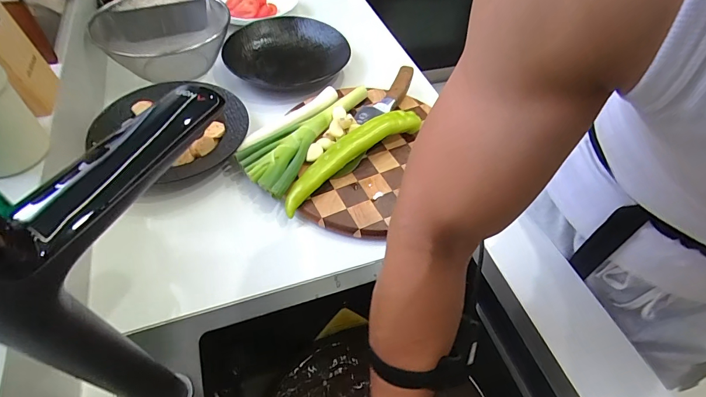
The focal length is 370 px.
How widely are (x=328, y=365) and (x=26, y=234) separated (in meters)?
0.46

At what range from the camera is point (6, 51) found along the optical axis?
15.59 inches

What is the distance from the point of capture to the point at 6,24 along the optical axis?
1.323 feet

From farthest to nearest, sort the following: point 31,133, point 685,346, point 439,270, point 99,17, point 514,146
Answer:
point 99,17 → point 685,346 → point 31,133 → point 439,270 → point 514,146

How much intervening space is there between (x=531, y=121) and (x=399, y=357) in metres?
0.22

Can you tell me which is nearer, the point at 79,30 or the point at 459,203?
the point at 459,203

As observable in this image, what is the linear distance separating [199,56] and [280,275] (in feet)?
1.44

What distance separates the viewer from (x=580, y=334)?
445 mm

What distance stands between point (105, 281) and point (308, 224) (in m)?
0.25

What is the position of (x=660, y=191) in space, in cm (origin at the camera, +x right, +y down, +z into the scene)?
(29.2, -0.7, 35.0)

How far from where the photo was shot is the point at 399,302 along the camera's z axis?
11.95 inches

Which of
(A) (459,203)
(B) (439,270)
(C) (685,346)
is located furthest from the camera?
(C) (685,346)

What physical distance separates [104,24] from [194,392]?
0.66 m

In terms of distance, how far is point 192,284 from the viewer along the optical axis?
47.6 cm

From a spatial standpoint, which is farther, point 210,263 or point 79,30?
point 79,30

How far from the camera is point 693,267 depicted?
14.88 inches

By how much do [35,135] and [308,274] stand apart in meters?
0.35

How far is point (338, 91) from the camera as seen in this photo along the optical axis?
2.120ft

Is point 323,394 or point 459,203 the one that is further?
point 323,394

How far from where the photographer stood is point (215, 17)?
2.476 feet

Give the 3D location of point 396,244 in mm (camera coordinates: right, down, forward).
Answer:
(36, 38, 304)

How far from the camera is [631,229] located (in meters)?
0.41

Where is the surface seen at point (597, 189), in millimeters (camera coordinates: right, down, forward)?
(281, -10, 423)
